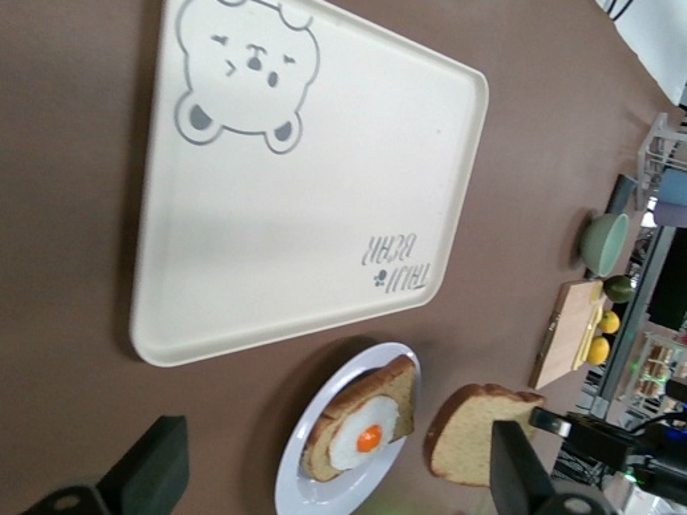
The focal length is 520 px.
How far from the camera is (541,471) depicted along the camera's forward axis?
0.12 metres

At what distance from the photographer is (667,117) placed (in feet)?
3.83

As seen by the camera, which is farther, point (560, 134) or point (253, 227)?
point (560, 134)

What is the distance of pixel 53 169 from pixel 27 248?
46 mm

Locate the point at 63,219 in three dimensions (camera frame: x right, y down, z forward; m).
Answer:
(-0.157, -0.021, 0.296)

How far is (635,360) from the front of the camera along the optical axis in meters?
1.99

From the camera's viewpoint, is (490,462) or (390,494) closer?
(490,462)

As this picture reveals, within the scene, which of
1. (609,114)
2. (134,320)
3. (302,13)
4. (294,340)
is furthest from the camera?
(609,114)

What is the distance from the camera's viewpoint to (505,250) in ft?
2.47

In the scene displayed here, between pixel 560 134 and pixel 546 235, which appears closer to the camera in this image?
pixel 560 134

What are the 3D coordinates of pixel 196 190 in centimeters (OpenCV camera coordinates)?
(-9.7, -4.5, 34.7)

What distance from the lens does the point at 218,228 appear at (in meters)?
0.37

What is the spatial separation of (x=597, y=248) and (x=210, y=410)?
83.0 cm

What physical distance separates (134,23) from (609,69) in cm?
79.8

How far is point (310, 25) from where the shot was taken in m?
0.37

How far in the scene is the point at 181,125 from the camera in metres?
0.33

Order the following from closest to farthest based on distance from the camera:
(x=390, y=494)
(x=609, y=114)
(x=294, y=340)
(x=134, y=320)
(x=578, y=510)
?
(x=578, y=510) → (x=134, y=320) → (x=294, y=340) → (x=390, y=494) → (x=609, y=114)

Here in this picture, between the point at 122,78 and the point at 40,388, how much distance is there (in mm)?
190

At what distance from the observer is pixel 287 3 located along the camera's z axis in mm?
350

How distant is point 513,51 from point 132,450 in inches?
23.42

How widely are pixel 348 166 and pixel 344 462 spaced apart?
1.012ft

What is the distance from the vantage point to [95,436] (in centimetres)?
35.5

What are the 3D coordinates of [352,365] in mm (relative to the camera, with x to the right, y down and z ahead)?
(9, 104, 497)
